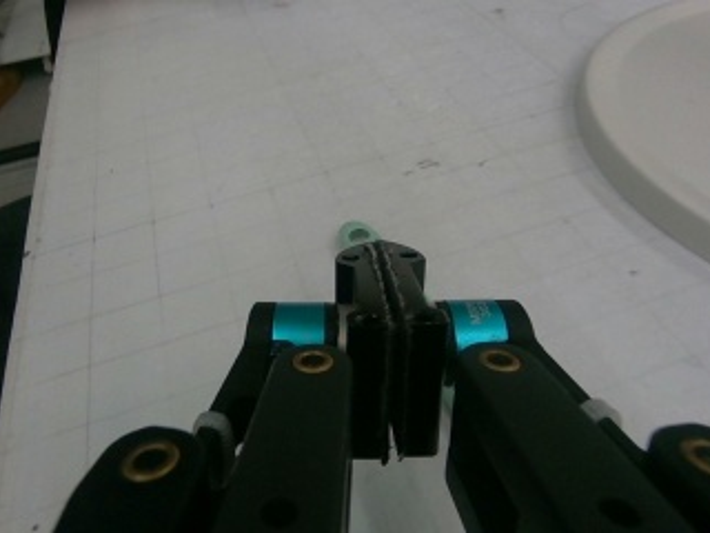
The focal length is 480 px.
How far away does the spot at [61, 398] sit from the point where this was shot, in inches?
5.4 inches

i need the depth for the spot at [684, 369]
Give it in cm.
13.3 centimetres

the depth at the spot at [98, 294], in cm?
16.3 centimetres

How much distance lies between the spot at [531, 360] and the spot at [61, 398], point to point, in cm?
13.4 centimetres

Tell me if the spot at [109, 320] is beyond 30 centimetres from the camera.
nope

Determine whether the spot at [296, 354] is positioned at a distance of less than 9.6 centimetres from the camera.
yep

